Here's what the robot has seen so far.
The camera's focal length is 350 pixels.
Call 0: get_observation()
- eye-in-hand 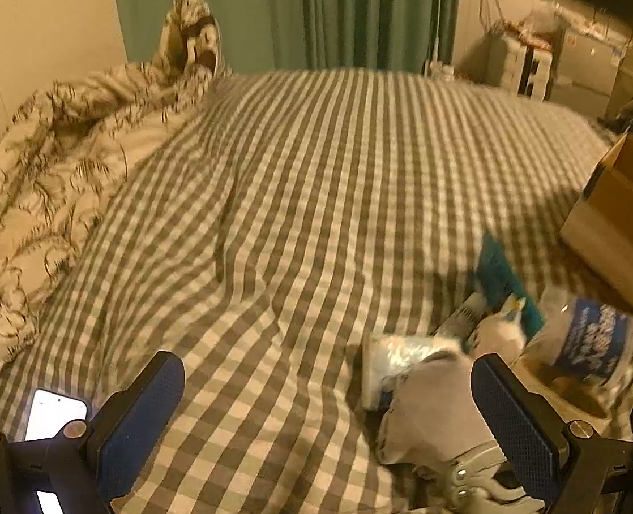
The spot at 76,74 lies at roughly 18 inches from the camera.
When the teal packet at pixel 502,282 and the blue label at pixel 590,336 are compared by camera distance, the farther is the teal packet.
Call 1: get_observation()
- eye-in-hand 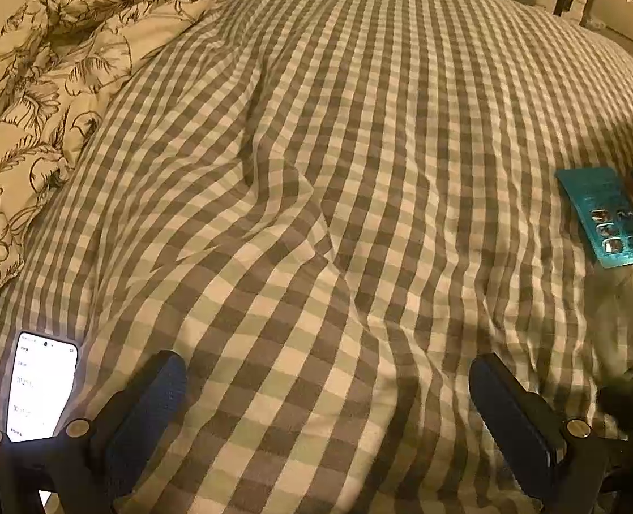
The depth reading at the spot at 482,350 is 7 inches.
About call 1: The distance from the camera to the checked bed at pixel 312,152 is 9 inches.
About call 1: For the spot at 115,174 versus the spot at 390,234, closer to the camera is the spot at 390,234.
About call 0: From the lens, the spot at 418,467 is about 7 inches away.
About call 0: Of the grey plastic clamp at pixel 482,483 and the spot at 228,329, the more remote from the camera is the spot at 228,329.
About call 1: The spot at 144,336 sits 4 inches from the camera.
